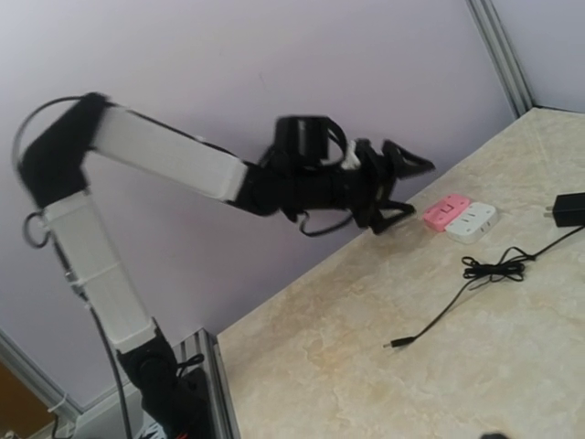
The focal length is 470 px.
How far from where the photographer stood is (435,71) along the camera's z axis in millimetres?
787

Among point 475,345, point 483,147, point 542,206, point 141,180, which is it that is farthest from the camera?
point 483,147

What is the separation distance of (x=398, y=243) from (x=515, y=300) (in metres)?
0.238

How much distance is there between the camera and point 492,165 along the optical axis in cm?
71.6

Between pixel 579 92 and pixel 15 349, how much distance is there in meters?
1.052

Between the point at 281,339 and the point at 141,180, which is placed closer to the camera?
the point at 281,339

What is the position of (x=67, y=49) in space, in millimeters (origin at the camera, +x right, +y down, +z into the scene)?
(-328, -252, 630)

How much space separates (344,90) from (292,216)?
0.874 feet

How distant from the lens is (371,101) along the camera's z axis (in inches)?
30.40

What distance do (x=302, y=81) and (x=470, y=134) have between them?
34.3cm

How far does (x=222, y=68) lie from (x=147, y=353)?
43.1cm

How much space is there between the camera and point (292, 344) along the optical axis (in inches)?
24.72

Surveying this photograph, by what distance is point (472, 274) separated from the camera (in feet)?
1.680

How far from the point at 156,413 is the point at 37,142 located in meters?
0.356

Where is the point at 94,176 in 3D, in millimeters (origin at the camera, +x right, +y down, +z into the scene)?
(-300, -68, 691)

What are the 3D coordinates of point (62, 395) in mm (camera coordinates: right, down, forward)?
(-407, 317, 764)

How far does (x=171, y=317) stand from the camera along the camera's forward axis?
0.785m

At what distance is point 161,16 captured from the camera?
0.650m

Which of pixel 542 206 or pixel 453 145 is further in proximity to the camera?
pixel 453 145

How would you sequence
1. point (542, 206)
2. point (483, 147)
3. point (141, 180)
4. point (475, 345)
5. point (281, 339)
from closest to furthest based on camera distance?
point (475, 345), point (542, 206), point (281, 339), point (141, 180), point (483, 147)

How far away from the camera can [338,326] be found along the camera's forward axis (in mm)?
607

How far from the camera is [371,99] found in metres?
0.771

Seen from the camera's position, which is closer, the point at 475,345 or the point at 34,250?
the point at 475,345
